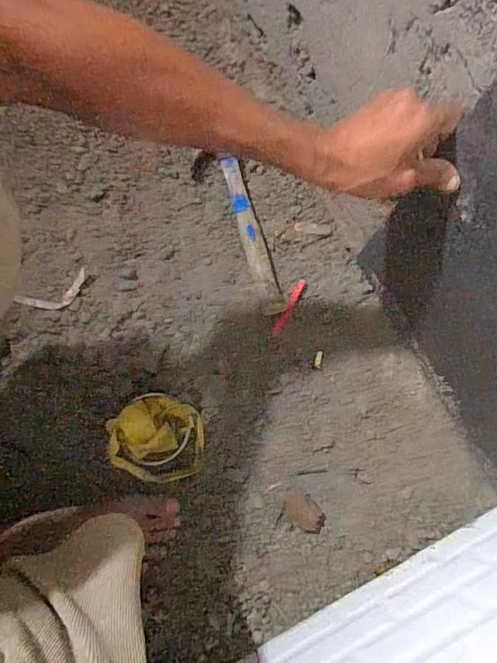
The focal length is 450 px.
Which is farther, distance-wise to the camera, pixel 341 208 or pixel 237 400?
pixel 341 208

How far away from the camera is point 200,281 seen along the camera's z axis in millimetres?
712

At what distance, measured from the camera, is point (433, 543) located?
60.7cm

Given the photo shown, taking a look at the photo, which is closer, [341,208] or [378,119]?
[378,119]

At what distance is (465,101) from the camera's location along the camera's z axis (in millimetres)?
401

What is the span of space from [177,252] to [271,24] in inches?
14.30

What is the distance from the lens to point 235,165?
74.8 cm

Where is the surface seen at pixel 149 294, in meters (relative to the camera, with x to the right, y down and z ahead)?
(-0.155, -0.057, 0.703)

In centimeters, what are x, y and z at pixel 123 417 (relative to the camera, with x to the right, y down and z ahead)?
(-15.1, 10.3, 53.8)

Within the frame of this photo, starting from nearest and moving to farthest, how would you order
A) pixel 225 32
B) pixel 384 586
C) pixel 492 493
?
pixel 384 586
pixel 492 493
pixel 225 32

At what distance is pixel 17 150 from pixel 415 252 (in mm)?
661

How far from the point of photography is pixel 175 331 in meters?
0.680

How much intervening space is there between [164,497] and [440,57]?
1.949 ft

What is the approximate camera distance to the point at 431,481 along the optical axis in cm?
63.4

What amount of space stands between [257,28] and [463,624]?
0.839 m

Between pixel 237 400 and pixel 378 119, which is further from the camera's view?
pixel 237 400

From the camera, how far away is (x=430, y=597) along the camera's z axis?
0.493 meters

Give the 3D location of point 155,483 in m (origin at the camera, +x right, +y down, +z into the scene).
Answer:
(-0.129, 0.212, 0.620)

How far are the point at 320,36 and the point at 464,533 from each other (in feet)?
2.188

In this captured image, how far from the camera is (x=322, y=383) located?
0.667 metres

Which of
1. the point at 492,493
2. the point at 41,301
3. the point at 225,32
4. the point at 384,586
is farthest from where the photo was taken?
the point at 225,32

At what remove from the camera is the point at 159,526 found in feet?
1.998

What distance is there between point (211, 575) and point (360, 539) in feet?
0.686
